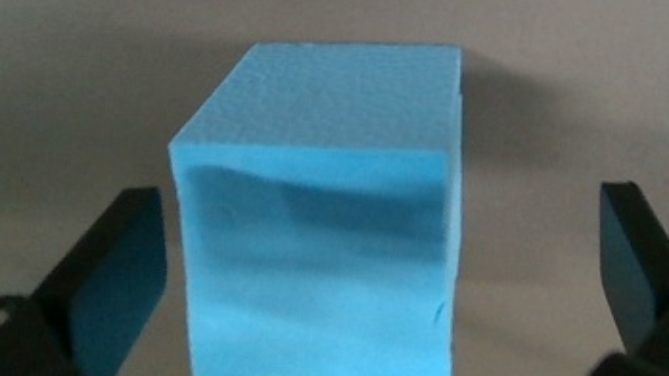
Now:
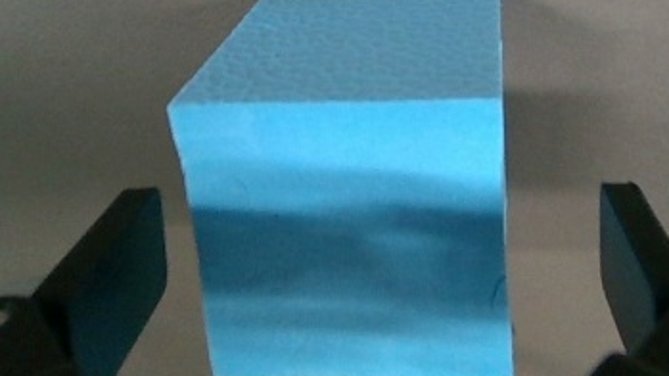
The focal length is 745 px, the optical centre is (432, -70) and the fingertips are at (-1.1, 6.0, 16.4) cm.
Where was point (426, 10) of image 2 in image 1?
[394, 67]
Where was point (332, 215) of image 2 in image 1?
[303, 243]
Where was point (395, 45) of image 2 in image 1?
[364, 98]
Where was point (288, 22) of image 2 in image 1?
[274, 71]
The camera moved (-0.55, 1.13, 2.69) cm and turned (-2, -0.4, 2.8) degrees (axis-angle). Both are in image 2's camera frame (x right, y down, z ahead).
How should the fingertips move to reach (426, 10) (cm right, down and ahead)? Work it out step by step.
Same point in image 1: (394, 67)
Lens distortion: small
Corrected for the turn = (394, 67) rotated by (2, 0.4, -2.8) degrees = (405, 42)
Parallax in y = 42 - 10 = 32 px
Pixels from centre = 42 - (-70) = 112 px
Depth = (focal length * move down - pixels from centre * move ahead) / parallax = (745 * 1.13 - 112 * 2.69) / 32 = (841.85 - 301.28) / 32 = 540.57 / 32 = 16.9 cm
Right of the camera = (x - centre x) * depth / focal length = (426 - 432) * 16.9 / 745 = -0.1 cm
Down from the camera = (y - centre y) * depth / focal length = (10 - (-70)) * 16.9 / 745 = 1.8 cm
Offset = (right, down, depth) - fingertips = (-0.1, 1.8, 16.9) - (-1.1, 6.0, 16.4) = (1.0, -4.2, 0.5) cm
Would closing now pinch that exact spot? no
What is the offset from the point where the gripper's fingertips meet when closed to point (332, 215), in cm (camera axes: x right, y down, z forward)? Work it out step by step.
Same point in image 1: (303, 243)
Lens distortion: small
Corrected for the turn = (303, 243) rotated by (2, 0.4, -2.8) degrees = (325, 218)
Parallax in x = 325 - 332 = -7 px, too small to triangulate
Estimated depth ~ 13.0 cm
Right of the camera = (x - centre x) * depth / focal length = (332 - 432) * 13.0 / 745 = -1.7 cm
Down from the camera = (y - centre y) * depth / focal length = (215 - (-70)) * 13.0 / 745 = 5.0 cm
Offset = (right, down, depth) - fingertips = (-1.7, 5.0, 13.0) - (-1.1, 6.0, 16.4) = (-0.6, -1.0, -3.4) cm
Would closing now pinch that exact spot? maybe
